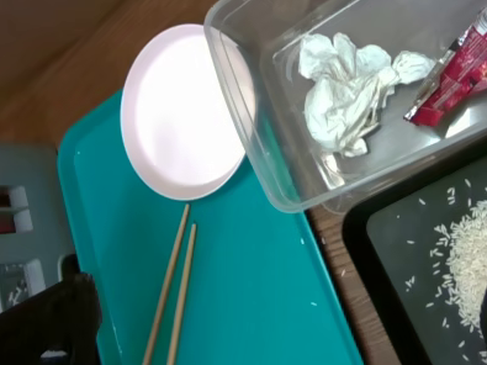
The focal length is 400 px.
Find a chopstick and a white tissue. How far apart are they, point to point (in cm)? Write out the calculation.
Chopstick: at (181, 231), depth ≈ 44.0 cm
White tissue: at (354, 74), depth ≈ 35.8 cm
Offset across the image ≈ 23.6 cm
Depth offset = 44.0 − 35.8 = 8.2 cm
Distance = √(offset across the image² + depth offset²) = √(23.6² + 8.2²) = 25.0 cm
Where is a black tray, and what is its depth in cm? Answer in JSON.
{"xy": [384, 254], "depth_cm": 34.7}
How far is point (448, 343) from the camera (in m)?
0.32
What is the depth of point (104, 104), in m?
0.50
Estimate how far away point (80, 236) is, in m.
0.50
